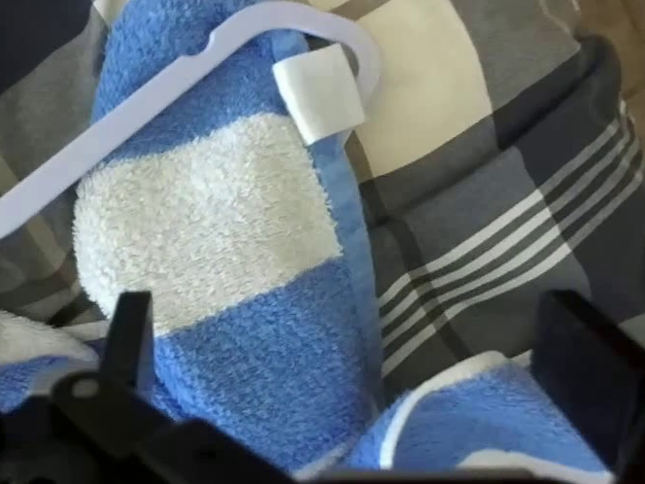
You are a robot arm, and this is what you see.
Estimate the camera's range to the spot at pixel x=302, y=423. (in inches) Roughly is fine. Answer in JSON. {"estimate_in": 10}
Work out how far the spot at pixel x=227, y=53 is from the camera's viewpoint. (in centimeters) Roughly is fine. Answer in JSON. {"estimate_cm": 28}
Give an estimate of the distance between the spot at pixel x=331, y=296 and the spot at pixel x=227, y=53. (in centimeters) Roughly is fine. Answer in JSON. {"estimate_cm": 10}
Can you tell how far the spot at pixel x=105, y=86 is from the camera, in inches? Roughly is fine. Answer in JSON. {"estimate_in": 10}
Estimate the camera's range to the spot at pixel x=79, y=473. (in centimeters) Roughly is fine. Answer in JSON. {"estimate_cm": 11}
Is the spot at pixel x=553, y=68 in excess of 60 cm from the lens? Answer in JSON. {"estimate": false}
